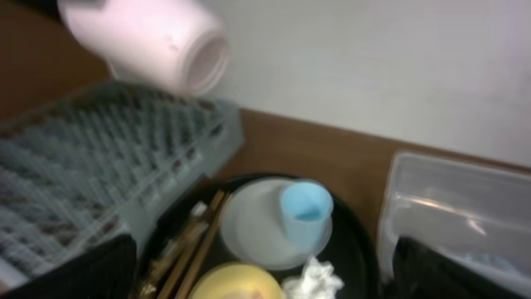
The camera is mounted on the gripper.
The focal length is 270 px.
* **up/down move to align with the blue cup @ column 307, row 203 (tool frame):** down 19.0 cm
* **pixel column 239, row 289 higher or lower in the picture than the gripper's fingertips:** lower
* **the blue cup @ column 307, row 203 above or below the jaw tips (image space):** above
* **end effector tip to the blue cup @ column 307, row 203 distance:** 35.3 cm
